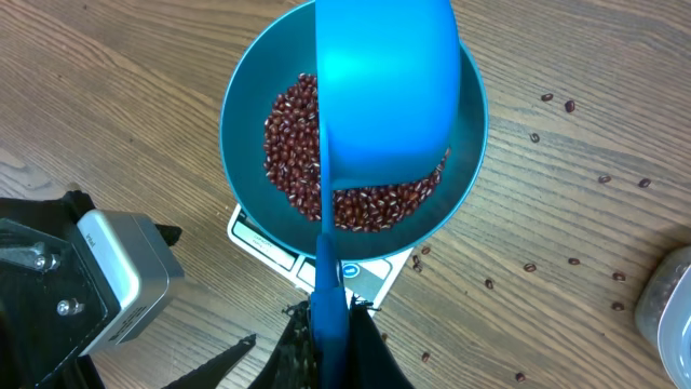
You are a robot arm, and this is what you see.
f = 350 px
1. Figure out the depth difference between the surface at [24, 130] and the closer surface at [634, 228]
13.1 centimeters
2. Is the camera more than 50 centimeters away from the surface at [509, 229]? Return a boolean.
false
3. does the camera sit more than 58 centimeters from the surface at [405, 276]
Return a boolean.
false
